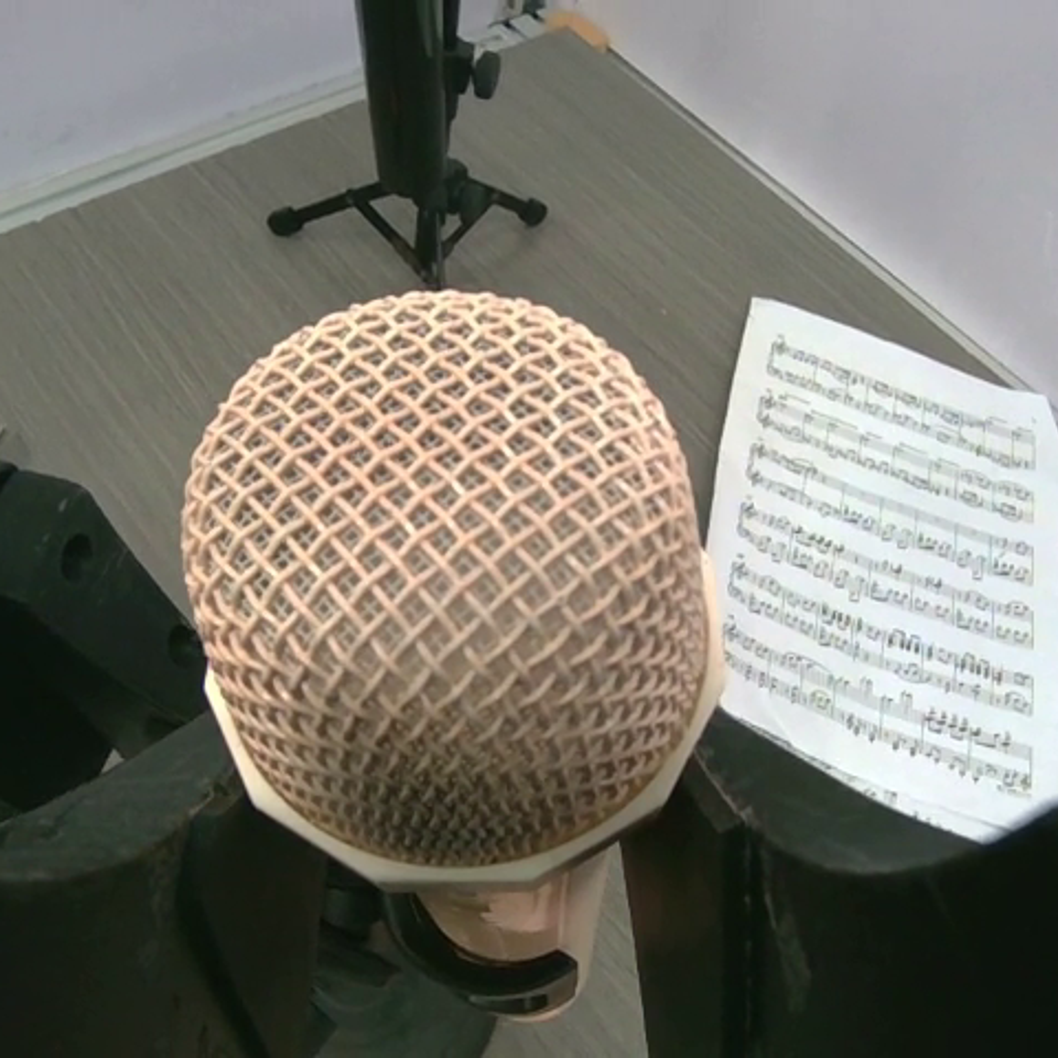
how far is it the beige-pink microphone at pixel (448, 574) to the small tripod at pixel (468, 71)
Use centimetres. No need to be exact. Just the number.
45
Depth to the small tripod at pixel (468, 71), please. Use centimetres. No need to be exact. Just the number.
46
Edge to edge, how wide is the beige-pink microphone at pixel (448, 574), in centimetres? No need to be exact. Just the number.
5
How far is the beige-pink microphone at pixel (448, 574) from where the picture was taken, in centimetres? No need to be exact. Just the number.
8
